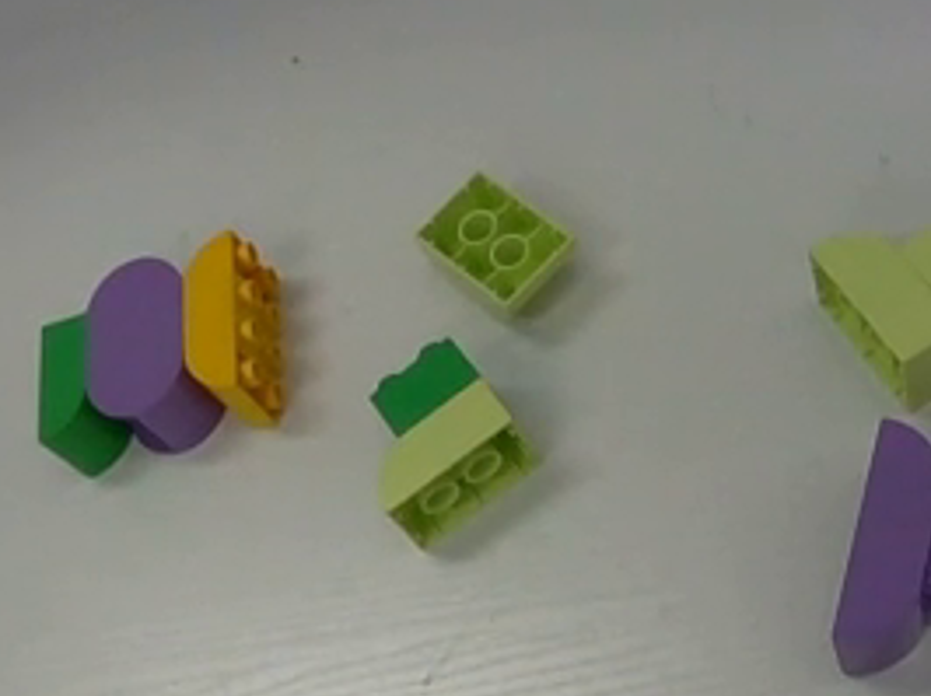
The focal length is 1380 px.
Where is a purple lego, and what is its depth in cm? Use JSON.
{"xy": [911, 526], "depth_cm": 34.9}
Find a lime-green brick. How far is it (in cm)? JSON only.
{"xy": [873, 295], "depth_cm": 37.7}
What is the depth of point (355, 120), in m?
0.511
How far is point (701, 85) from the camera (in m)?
0.461
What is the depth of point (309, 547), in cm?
45.0
